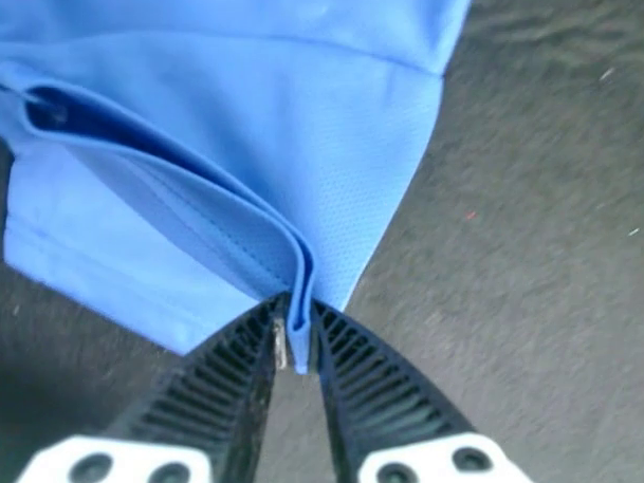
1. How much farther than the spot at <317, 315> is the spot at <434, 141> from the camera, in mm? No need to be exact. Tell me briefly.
Just about 74 mm.
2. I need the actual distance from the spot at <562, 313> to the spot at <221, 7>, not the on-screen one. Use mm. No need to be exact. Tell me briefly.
About 195 mm.
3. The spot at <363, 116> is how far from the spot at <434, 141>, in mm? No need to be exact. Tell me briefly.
Somewhere around 39 mm.
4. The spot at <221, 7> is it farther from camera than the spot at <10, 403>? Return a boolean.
false
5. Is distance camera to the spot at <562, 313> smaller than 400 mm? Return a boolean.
true
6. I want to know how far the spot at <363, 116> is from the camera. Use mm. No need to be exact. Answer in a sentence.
The camera is 176 mm from the spot at <363, 116>.
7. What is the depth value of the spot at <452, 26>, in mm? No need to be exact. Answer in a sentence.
The camera is 183 mm from the spot at <452, 26>.
